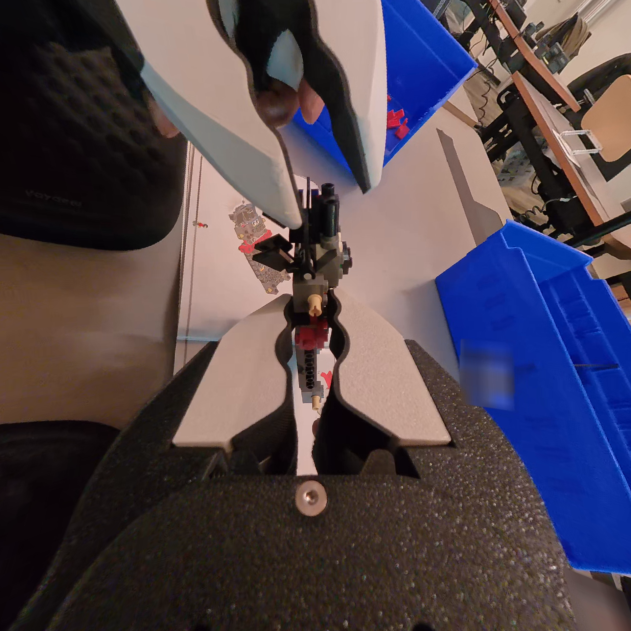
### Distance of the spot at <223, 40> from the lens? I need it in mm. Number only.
70

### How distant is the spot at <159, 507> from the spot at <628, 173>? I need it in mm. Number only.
5621

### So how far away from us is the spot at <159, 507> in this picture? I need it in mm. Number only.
49

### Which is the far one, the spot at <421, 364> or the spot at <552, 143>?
spot at <552, 143>

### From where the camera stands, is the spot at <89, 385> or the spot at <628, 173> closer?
spot at <89, 385>

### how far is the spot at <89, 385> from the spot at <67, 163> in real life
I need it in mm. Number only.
136

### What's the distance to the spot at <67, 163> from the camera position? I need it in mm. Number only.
162

